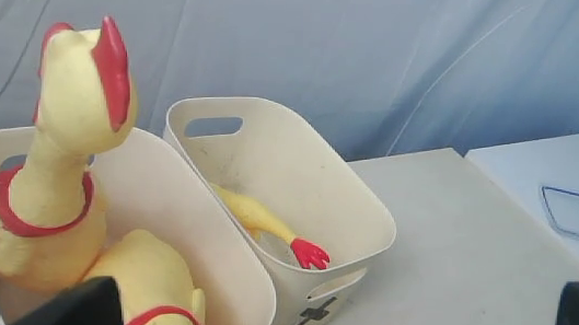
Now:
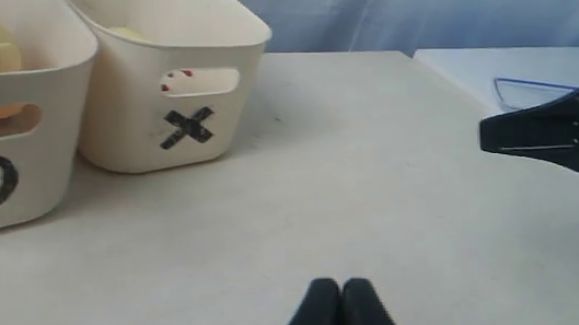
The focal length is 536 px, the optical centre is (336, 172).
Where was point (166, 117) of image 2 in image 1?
[301, 313]
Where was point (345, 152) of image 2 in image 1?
[427, 299]
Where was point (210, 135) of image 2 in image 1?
[327, 313]
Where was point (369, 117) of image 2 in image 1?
[439, 246]
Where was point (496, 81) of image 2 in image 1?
[543, 190]
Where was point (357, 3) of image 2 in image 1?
[415, 99]
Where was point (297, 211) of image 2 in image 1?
out of view
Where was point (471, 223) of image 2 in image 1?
out of view
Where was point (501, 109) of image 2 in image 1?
[552, 228]
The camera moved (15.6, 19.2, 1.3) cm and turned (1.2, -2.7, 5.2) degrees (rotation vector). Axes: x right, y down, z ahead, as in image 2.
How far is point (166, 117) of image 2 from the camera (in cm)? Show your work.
In image 1: (301, 313)
Lens distortion: small
Without the rotation = (301, 313) rotated by (-1.2, 2.7, -5.2) degrees = (340, 326)
Disparity in y = 326 - 117 = 209 px
Pixels from centre = 326 - 172 = 154 px
Depth = (focal length × move down - pixels from centre × move ahead) / disparity = (536 × 19.2 - 154 × 1.3) / 209 = (10291.2 - 200.2) / 209 = 10091 / 209 = 48.3 cm
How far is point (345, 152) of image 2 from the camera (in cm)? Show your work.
In image 1: (427, 299)
Lens distortion: small
Without the rotation = (427, 299) rotated by (-1.2, 2.7, -5.2) degrees = (466, 302)
Disparity in y = 302 - 152 = 150 px
Pixels from centre = 302 - 172 = 130 px
Depth = (focal length × move down - pixels from centre × move ahead) / disparity = (536 × 19.2 - 130 × 1.3) / 150 = (10291.2 - 169) / 150 = 10122.2 / 150 = 67.5 cm
